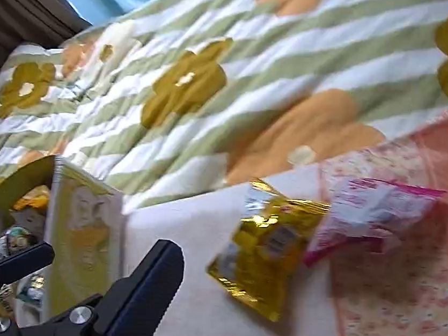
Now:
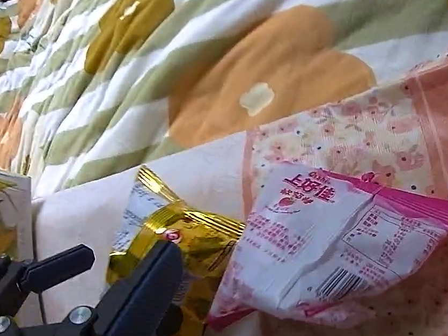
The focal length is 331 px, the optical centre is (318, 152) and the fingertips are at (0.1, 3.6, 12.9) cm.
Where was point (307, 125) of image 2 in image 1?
[356, 158]
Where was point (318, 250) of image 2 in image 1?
[374, 204]
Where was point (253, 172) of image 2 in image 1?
[326, 184]
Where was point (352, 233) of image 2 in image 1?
[389, 198]
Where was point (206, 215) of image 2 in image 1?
[302, 202]
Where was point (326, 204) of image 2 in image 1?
[373, 189]
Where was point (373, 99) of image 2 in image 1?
[393, 143]
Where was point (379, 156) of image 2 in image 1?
[398, 171]
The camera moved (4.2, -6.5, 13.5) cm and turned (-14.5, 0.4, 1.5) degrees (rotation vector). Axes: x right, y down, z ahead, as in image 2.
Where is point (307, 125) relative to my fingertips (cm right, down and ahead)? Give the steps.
Match in image 1: (356, 158)
Lens distortion: small
Corrected for the turn = (356, 158) rotated by (14.5, -0.4, -1.5) degrees = (354, 72)
Disparity in y = 72 - 125 = -53 px
Pixels from centre = 72 - 152 = -80 px
Depth = (focal length * move down - pixels from centre * move ahead) / disparity = (331 * (-6.5) - (-80) * 13.5) / (-53) = (-2151.5 - (-1080)) / (-53) = -1071.5 / (-53) = 20.2 cm
Right of the camera = (x - centre x) * depth / focal length = (307 - 318) * 20.2 / 331 = -0.7 cm
Down from the camera = (y - centre y) * depth / focal length = (125 - 152) * 20.2 / 331 = -1.6 cm
Offset = (right, down, depth) - fingertips = (-0.7, -1.6, 20.2) - (0.1, 3.6, 12.9) = (-0.8, -5.2, 7.3) cm
Between the fingers? no
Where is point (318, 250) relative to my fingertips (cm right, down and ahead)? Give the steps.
Match in image 1: (374, 204)
Lens distortion: small
Corrected for the turn = (374, 204) rotated by (14.5, -0.4, -1.5) degrees = (371, 118)
Disparity in y = 118 - 250 = -132 px
Pixels from centre = 118 - 152 = -34 px
Depth = (focal length * move down - pixels from centre * move ahead) / disparity = (331 * (-6.5) - (-34) * 13.5) / (-132) = (-2151.5 - (-459)) / (-132) = -1692.5 / (-132) = 12.8 cm
Right of the camera = (x - centre x) * depth / focal length = (318 - 318) * 12.8 / 331 = 0.0 cm
Down from the camera = (y - centre y) * depth / focal length = (250 - 152) * 12.8 / 331 = 3.8 cm
Offset = (right, down, depth) - fingertips = (0.0, 3.8, 12.8) - (0.1, 3.6, 12.9) = (-0.1, 0.2, -0.1) cm
Between the fingers? yes
